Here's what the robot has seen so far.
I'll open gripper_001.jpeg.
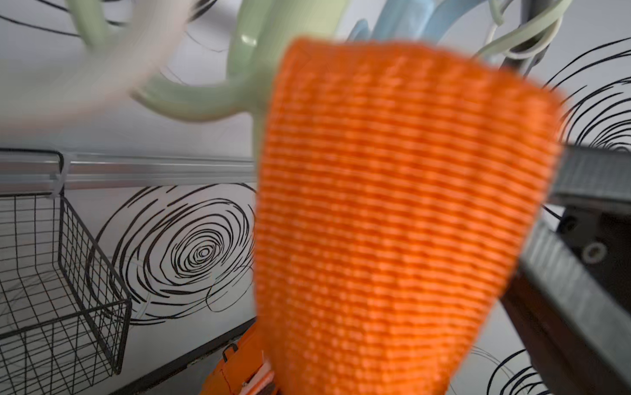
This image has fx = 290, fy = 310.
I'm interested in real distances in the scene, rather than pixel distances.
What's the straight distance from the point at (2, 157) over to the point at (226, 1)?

Around 10.3 in

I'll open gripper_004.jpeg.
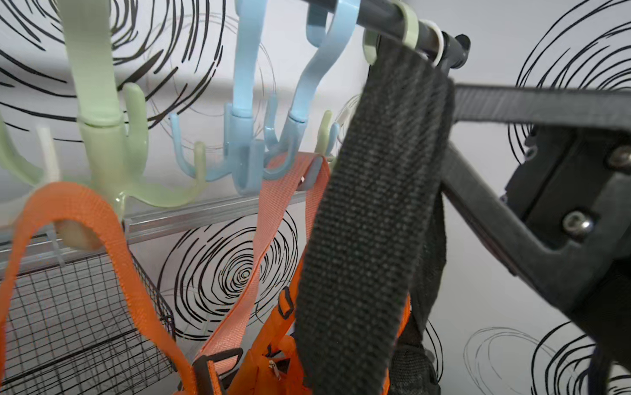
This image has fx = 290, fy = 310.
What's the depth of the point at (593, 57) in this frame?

Around 16.7 in

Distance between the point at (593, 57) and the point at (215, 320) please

Around 32.4 in

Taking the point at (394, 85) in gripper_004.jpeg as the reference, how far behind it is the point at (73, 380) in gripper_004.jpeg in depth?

Around 16.0 in

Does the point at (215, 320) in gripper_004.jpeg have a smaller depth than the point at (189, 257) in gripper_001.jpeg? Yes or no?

No

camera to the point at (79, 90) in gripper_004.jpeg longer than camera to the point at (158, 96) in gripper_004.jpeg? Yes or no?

No

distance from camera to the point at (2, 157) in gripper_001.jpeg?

Around 10.4 in

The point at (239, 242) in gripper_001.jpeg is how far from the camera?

Around 24.2 in

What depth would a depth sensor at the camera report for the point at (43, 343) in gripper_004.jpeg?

Around 16.9 in

